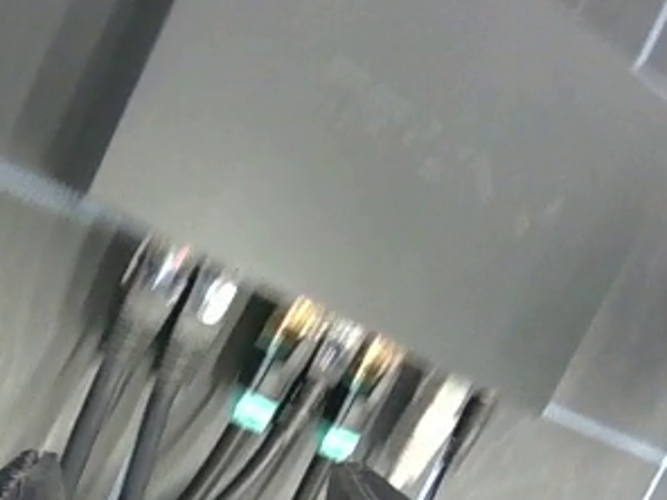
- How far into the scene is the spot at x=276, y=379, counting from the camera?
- The camera depth at the spot at x=276, y=379 is 237 mm.
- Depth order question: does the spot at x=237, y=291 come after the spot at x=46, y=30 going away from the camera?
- Yes.
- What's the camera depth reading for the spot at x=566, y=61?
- The z-distance from the camera to the spot at x=566, y=61 is 249 mm.
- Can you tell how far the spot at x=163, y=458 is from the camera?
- The z-distance from the camera to the spot at x=163, y=458 is 241 mm.
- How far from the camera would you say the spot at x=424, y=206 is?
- The estimated depth of the spot at x=424, y=206 from the camera is 236 mm.
